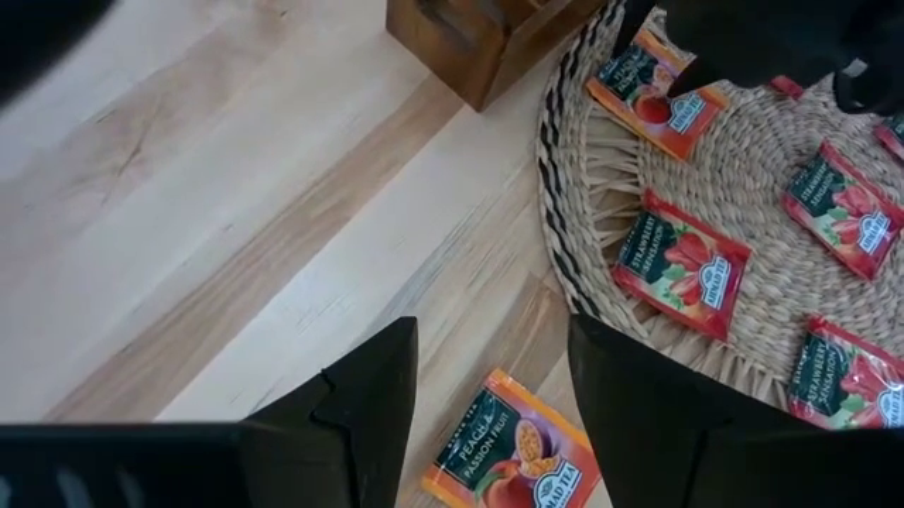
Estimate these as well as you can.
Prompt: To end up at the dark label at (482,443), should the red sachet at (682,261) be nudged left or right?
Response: Left

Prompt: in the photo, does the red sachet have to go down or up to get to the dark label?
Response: Down

